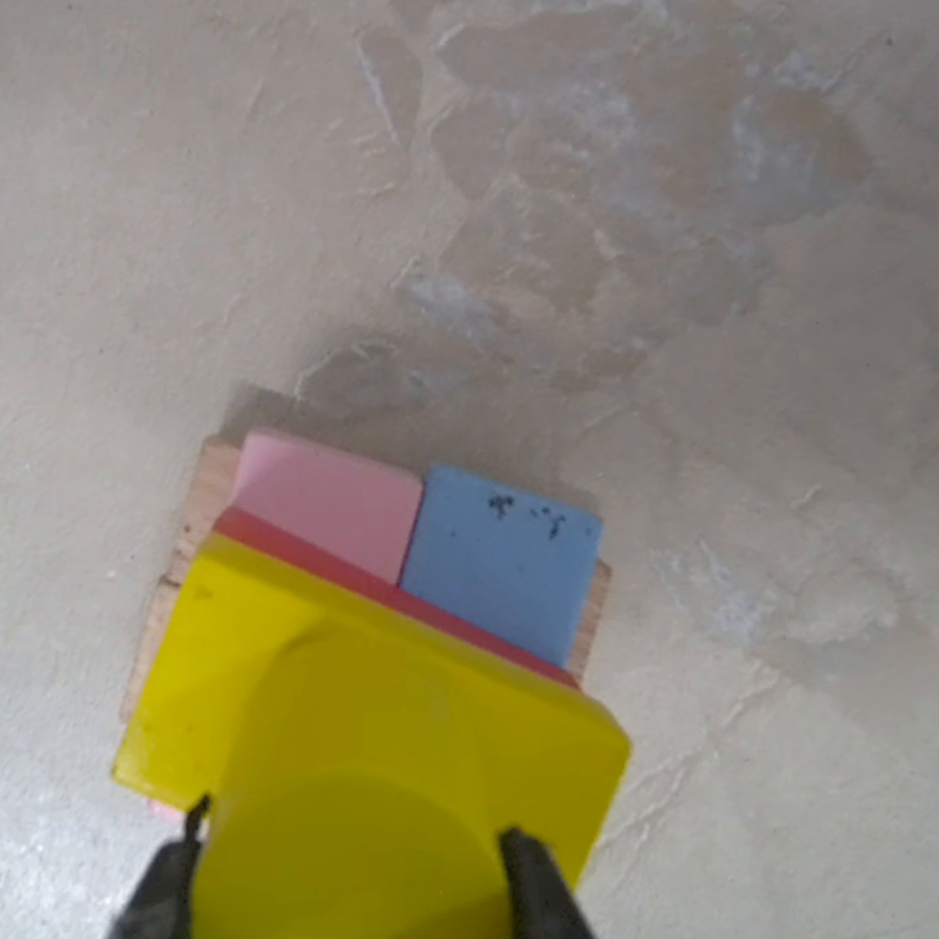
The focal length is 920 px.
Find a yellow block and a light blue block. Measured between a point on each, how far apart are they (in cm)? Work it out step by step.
Yellow block: at (366, 740), depth ≈ 9.0 cm
Light blue block: at (503, 551), depth ≈ 14.7 cm
Offset across the image ≈ 2.4 cm
Depth offset = 14.7 - 9.0 = 5.7 cm
Distance = √(offset across the image² + depth offset²) = √(2.4² + 5.7²) = 6.2 cm
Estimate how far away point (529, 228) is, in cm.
17.6
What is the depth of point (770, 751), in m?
0.176
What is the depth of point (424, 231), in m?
0.176
